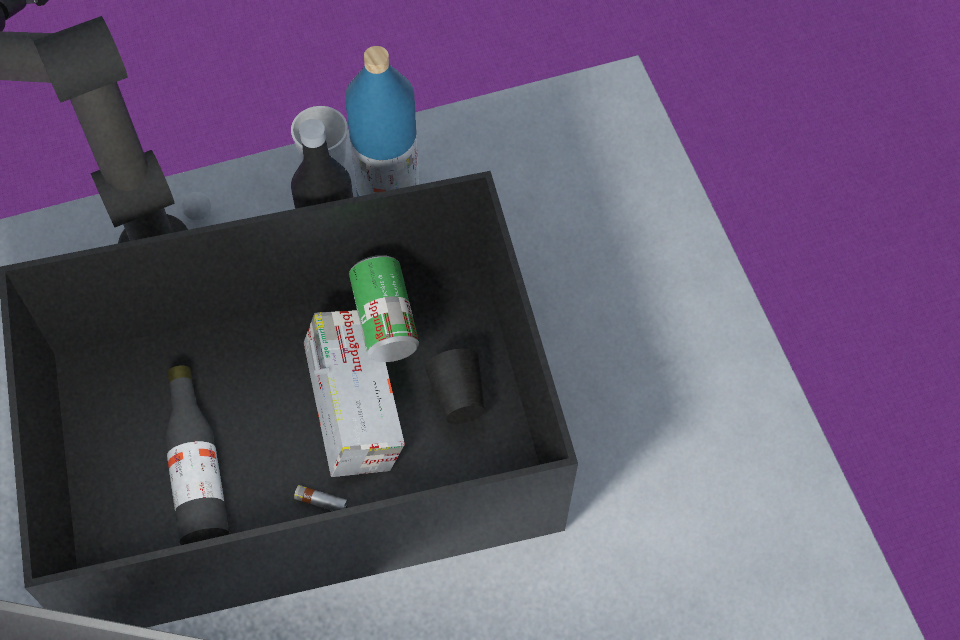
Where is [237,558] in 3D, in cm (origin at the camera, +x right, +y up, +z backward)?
(-26.7, -26.2, -146.3)

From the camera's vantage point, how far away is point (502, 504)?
1.52 m

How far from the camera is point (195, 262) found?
1.65 meters

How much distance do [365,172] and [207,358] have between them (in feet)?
1.06

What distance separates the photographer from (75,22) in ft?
10.30

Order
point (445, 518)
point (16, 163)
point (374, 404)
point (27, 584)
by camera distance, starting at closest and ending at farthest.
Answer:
point (27, 584)
point (445, 518)
point (374, 404)
point (16, 163)

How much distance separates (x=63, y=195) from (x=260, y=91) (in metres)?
0.50

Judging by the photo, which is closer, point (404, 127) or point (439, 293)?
point (404, 127)

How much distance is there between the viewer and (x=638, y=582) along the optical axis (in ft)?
5.33

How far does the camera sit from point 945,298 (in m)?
2.81

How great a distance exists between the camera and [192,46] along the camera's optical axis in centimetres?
311.1

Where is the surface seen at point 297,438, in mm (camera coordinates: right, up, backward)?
(-234, -152, -1707)

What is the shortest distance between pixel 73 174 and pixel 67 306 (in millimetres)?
1359

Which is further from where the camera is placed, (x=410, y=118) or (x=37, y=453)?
(x=410, y=118)

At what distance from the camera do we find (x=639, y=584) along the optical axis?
5.328ft

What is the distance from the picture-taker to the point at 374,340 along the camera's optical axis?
163.2 cm

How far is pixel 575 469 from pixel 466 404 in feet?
0.77

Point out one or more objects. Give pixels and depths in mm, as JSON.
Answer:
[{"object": "can", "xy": [383, 308], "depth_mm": 1642}]
